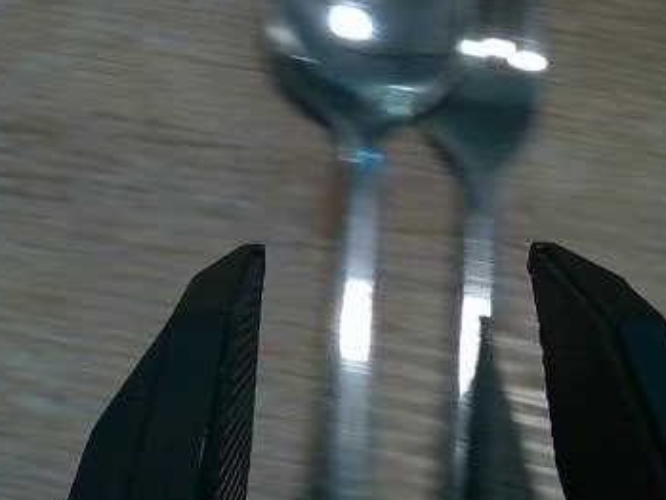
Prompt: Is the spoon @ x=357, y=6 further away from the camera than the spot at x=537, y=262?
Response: Yes.

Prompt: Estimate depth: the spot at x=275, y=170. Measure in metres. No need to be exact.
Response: 0.14 metres.

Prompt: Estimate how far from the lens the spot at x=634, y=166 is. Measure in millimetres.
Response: 144 millimetres.

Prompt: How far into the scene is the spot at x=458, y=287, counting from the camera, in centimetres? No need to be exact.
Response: 13 centimetres.

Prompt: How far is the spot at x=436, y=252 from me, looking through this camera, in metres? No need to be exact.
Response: 0.14 metres.

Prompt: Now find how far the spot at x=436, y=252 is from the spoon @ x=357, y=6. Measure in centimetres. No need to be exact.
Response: 5 centimetres.

